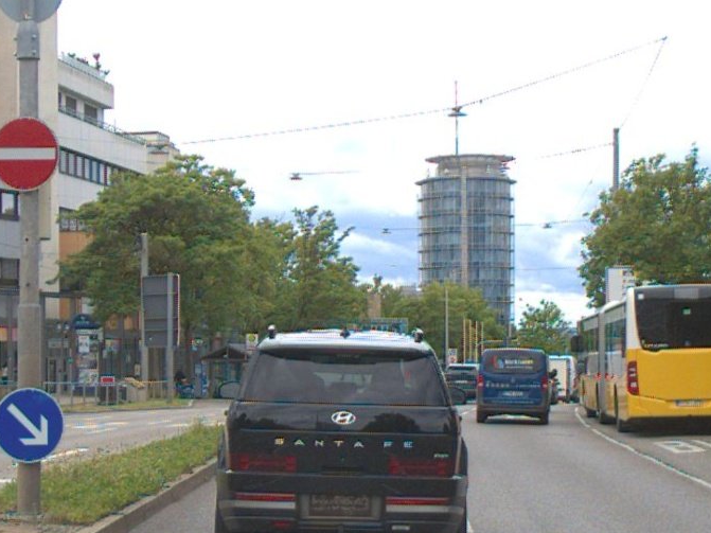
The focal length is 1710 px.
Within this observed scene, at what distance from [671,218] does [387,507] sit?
45.3 meters

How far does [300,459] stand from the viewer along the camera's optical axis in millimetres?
11568

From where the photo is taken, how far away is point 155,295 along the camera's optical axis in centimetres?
7477

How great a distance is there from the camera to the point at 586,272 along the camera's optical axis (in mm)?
74920

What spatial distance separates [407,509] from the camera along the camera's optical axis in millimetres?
11565

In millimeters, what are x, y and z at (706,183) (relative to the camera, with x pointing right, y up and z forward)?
(11101, 2469, 54807)

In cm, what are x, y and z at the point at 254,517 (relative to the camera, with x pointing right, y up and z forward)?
(-70, -166, 1178)

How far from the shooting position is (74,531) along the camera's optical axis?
44.7 feet

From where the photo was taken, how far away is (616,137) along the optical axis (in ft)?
239

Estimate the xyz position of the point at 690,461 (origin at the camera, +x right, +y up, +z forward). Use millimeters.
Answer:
(5336, -2964, 27383)

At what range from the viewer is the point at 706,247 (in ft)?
178

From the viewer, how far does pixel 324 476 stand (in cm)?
1155

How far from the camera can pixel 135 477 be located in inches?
681
